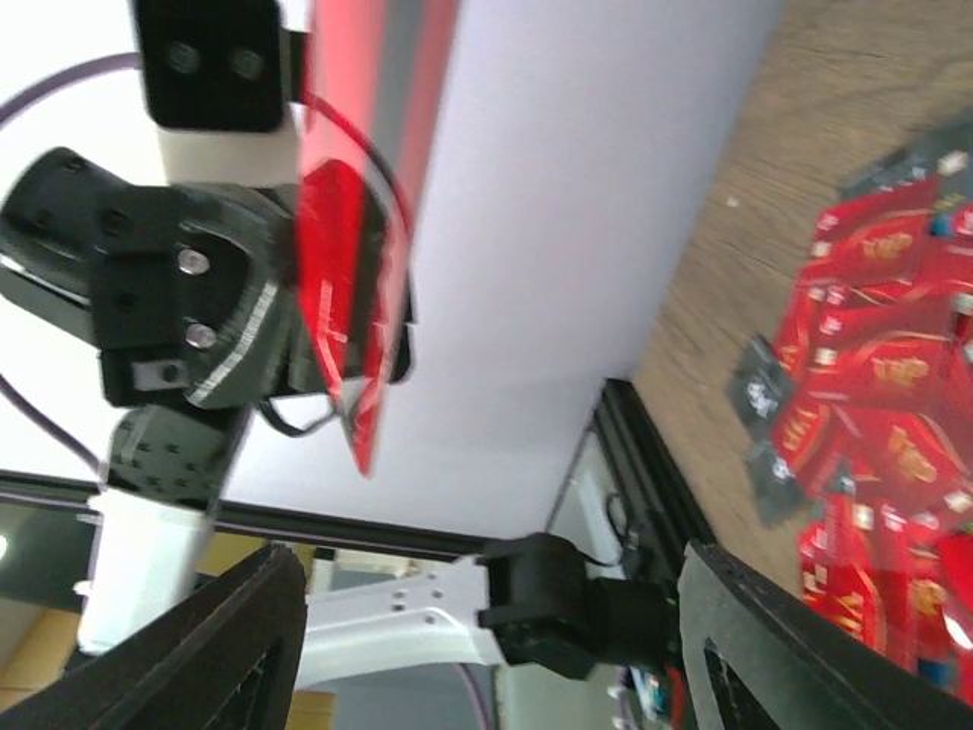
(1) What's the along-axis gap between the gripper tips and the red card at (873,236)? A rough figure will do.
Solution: 26 cm
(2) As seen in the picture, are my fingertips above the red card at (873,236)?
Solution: No
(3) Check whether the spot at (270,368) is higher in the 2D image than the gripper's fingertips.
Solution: Yes
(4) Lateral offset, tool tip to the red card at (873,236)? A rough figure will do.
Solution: Right: 21 cm
